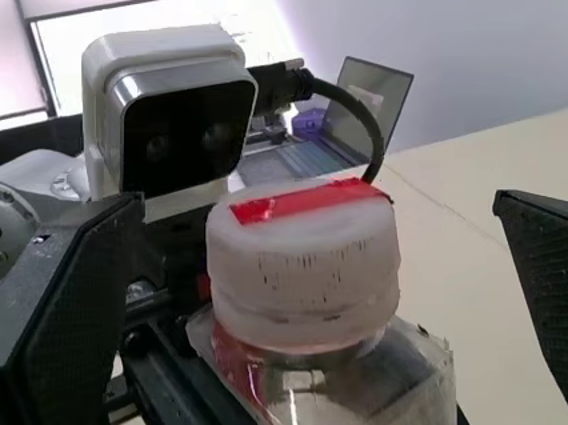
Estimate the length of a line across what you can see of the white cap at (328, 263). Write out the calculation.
True size ≈ 3.7 cm
Endpoints: (210, 273), (398, 258)
Size in the image = √((398 - 210)² + (273 - 258)²) = 189 px
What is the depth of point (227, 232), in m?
0.100
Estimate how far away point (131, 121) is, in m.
0.131
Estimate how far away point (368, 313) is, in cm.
9.8
